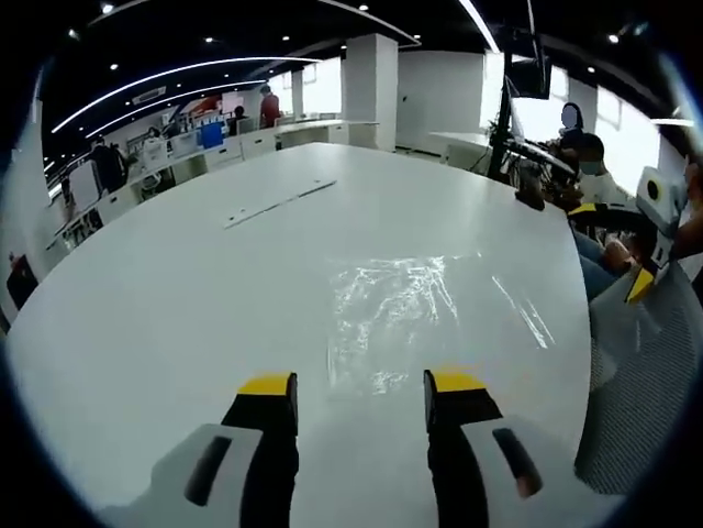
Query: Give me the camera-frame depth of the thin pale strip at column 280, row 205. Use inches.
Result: 17.5 in
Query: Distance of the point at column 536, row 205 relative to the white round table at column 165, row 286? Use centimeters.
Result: 83.4 cm
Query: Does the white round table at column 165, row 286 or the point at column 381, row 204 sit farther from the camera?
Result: The point at column 381, row 204
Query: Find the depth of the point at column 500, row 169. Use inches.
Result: 31.2 in
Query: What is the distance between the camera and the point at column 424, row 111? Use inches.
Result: 153.9 in
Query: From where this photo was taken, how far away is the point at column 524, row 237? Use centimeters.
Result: 36.4 cm
